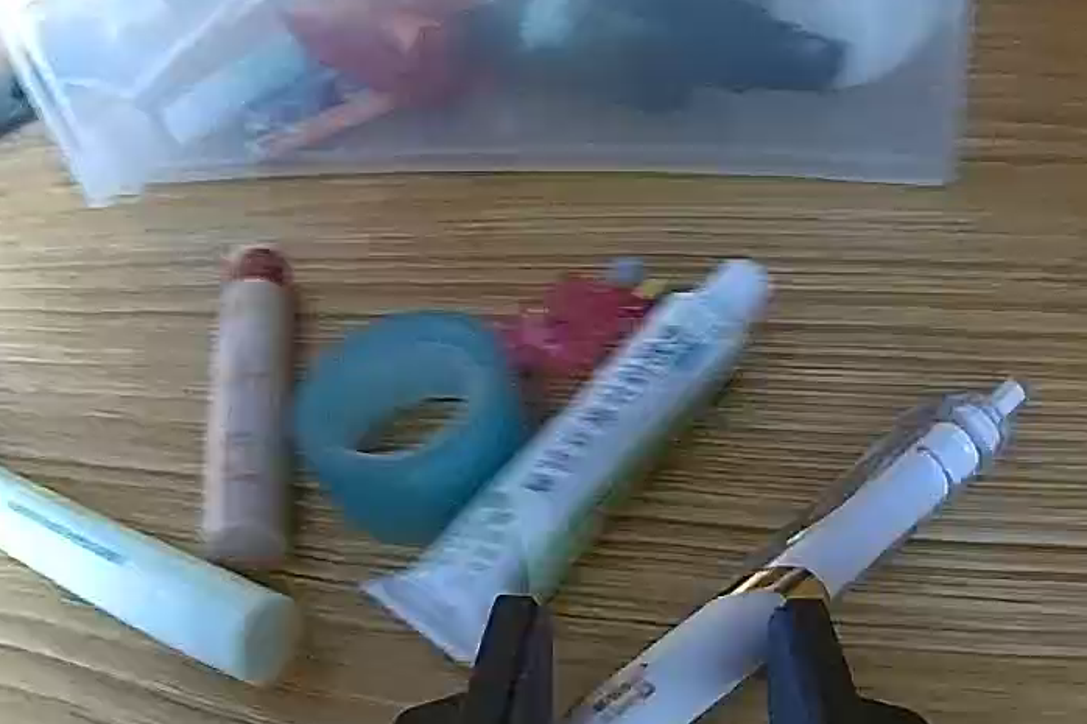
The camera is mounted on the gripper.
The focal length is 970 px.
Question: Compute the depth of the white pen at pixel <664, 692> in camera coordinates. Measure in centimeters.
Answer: 12.2

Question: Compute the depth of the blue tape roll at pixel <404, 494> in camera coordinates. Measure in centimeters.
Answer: 15.1

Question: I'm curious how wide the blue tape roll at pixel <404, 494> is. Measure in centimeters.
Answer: 3.8

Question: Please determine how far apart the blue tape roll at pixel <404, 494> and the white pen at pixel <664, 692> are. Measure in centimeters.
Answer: 5.5

